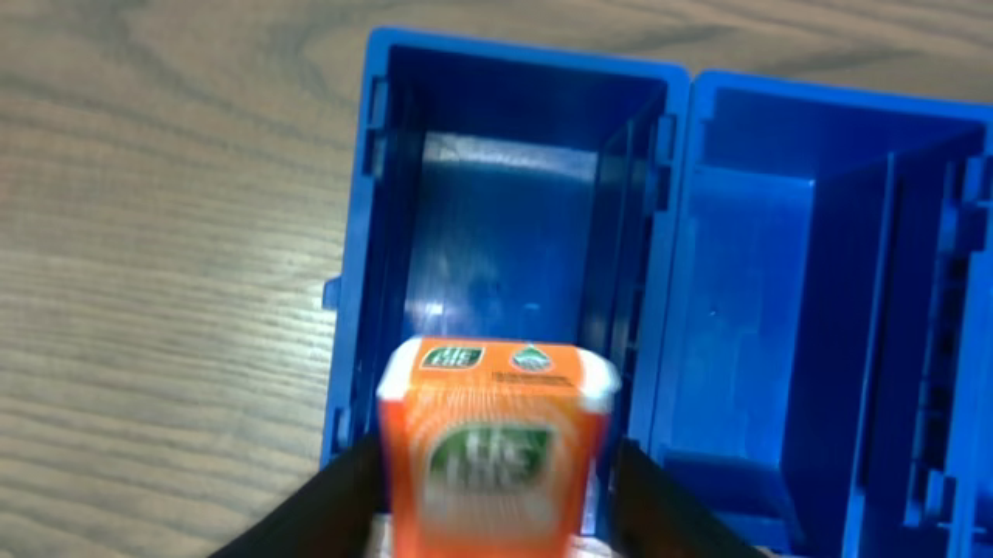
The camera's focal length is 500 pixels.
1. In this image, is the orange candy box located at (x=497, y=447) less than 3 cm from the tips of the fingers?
Yes.
